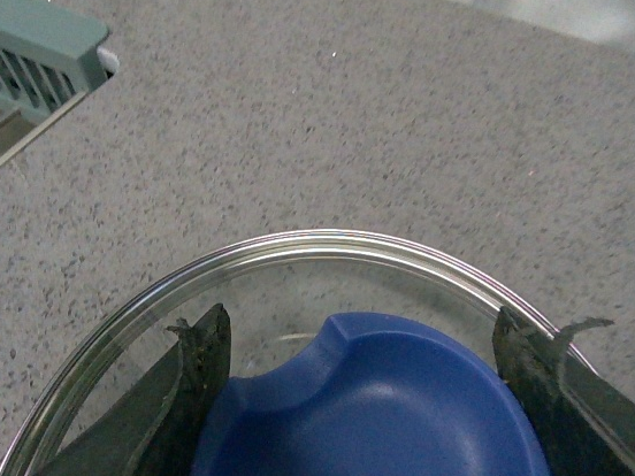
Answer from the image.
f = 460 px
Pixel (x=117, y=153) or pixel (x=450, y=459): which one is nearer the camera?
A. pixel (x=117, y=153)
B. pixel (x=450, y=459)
B. pixel (x=450, y=459)
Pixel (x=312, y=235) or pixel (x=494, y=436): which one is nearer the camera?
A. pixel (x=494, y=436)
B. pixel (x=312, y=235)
A. pixel (x=494, y=436)
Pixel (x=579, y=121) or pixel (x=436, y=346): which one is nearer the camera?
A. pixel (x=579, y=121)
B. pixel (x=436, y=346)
B. pixel (x=436, y=346)
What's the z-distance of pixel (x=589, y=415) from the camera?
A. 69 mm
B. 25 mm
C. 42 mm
A. 69 mm
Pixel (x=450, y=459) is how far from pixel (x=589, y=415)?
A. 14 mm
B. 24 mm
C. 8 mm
B. 24 mm
